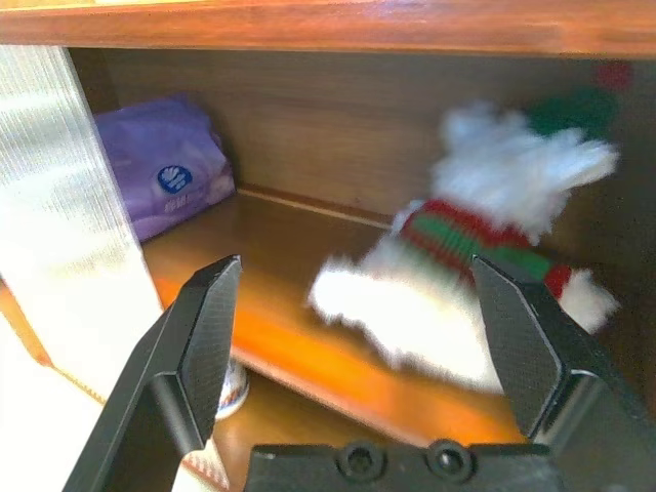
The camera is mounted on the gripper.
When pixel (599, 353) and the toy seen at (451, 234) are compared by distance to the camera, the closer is pixel (599, 353).
